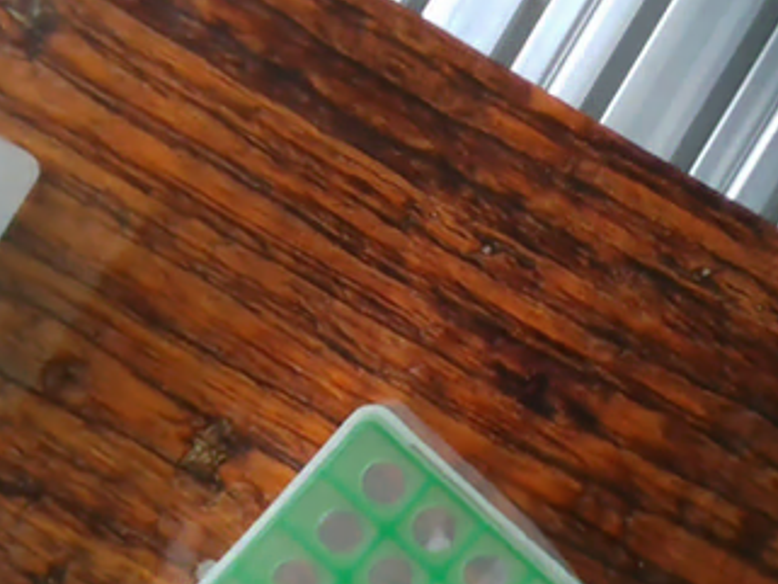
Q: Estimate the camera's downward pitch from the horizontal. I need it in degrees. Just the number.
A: 87
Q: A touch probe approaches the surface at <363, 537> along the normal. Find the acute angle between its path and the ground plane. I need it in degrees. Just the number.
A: 87
